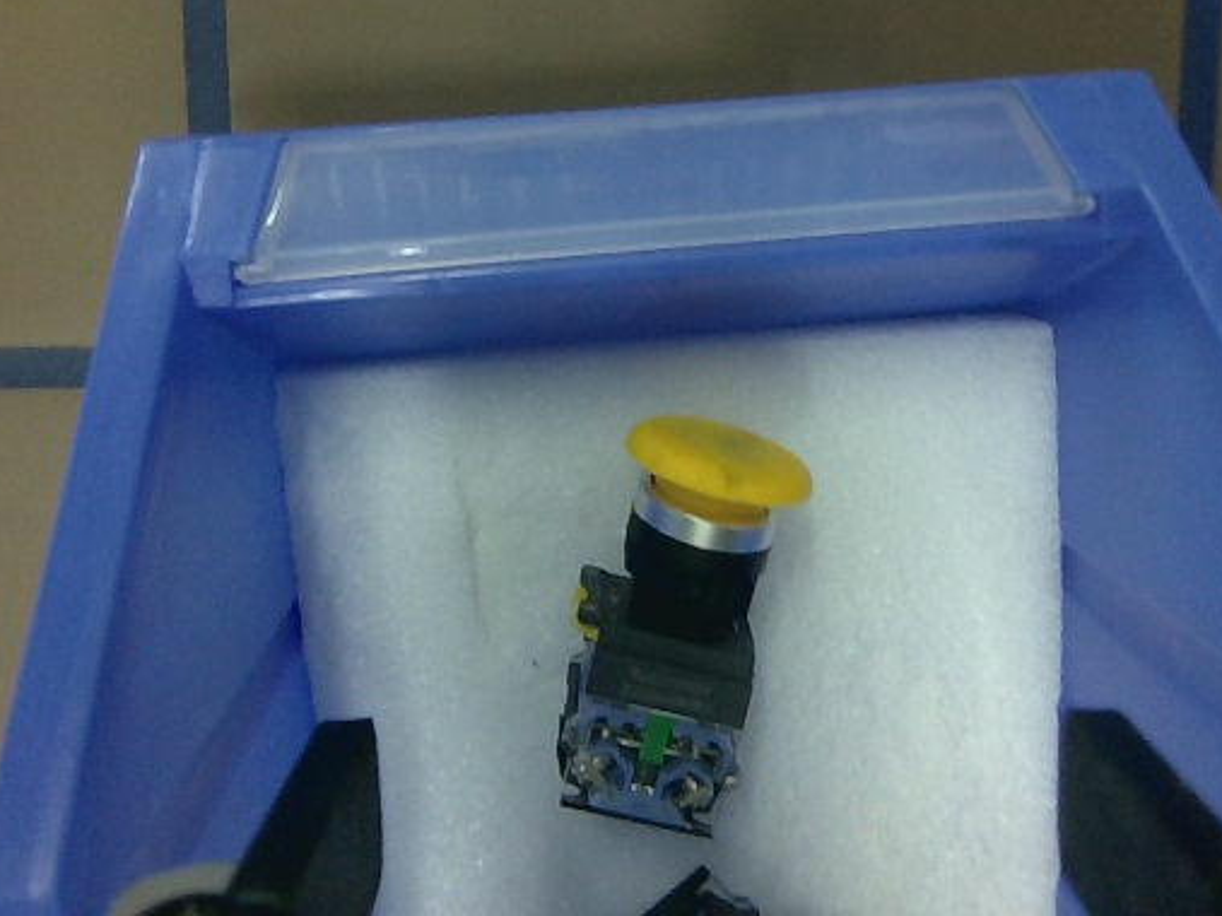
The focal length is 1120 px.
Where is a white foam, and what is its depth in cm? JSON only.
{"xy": [459, 483], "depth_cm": 24.6}
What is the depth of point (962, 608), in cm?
25.5
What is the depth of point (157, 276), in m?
0.197
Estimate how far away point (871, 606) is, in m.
0.254
